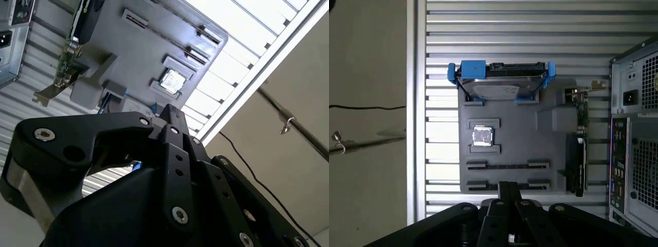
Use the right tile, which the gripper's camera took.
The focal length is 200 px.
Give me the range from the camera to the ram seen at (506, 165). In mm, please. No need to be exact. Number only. 368
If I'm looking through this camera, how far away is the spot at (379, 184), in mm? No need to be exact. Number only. 1212
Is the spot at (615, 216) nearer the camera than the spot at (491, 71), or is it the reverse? spot at (491, 71)
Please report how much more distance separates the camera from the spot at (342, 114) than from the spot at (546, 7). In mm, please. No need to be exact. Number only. 832
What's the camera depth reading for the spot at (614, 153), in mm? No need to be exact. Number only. 352
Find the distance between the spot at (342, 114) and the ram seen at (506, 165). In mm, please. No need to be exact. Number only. 1256
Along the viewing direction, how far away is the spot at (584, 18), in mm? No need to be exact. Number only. 370
